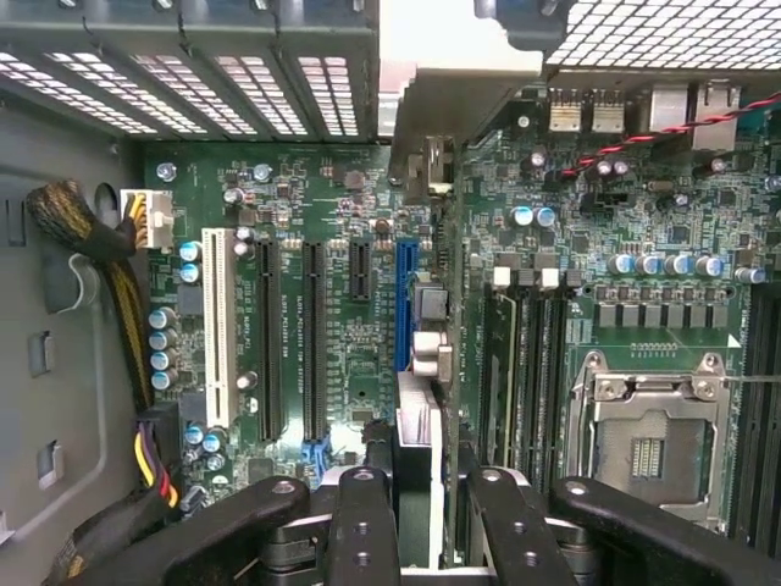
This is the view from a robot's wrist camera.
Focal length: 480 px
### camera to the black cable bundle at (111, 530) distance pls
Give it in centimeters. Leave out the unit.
16.0

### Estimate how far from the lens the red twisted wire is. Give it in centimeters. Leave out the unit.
18.7

